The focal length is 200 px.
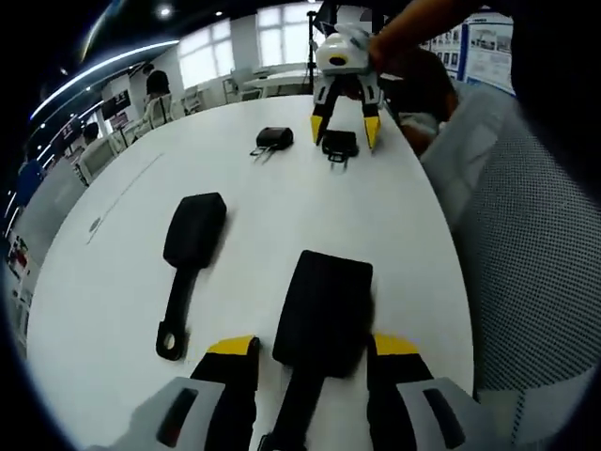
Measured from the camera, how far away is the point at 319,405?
0.097m

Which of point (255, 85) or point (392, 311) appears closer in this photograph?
point (392, 311)

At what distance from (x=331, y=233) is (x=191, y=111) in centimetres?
403.2

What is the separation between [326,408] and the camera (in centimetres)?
9.6

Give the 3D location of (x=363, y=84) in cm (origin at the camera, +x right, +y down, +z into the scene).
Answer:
(8.2, -23.6, 22.3)

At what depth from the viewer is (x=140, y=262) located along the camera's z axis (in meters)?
0.167

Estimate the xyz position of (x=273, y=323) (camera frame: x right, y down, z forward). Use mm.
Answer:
(-26, 61, 135)

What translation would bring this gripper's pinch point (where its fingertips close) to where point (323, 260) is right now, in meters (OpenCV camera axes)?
(0.006, -0.045, 0.017)

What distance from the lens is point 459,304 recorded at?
133 mm

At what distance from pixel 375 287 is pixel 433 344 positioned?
0.070m

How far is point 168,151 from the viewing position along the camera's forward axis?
362 millimetres

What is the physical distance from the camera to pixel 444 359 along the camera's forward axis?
0.352 ft

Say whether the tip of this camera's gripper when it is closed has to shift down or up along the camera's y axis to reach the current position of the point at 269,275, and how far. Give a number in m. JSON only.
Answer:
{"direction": "up", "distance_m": 0.029}

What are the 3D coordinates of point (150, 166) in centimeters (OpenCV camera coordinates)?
(-36.8, -17.0, 32.6)

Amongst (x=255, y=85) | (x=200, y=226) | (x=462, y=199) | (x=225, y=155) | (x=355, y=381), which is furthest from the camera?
(x=255, y=85)

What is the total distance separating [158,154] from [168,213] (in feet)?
1.033

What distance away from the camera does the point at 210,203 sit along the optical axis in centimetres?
17.4

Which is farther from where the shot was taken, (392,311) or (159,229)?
(159,229)

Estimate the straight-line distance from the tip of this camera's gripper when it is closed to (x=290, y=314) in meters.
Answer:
0.020

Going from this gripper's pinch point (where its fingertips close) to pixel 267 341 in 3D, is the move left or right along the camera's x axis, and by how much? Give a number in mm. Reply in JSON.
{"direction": "left", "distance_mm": 34}

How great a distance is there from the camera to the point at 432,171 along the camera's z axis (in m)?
0.251

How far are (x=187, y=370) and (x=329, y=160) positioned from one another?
288 mm

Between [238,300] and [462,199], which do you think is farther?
[462,199]

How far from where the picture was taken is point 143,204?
23.6 centimetres

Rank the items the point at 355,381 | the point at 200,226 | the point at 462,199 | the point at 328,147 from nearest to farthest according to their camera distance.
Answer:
the point at 355,381 → the point at 200,226 → the point at 462,199 → the point at 328,147

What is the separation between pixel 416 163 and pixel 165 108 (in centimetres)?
318.7

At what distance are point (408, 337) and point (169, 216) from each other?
29.1 cm
